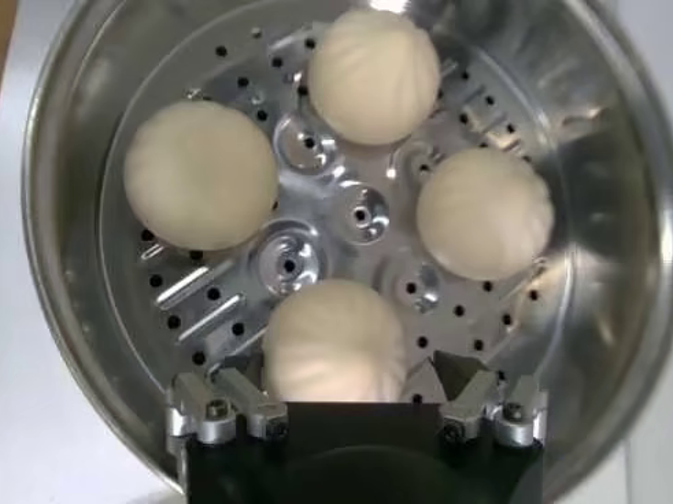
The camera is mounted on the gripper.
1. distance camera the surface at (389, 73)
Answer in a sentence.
The camera sees the surface at (389, 73) at a depth of 0.227 metres.
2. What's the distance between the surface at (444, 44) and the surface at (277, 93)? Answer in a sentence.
Measured point to point, the surface at (444, 44) and the surface at (277, 93) are 0.112 metres apart.
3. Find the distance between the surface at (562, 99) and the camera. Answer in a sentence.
The surface at (562, 99) is at a depth of 0.253 metres.
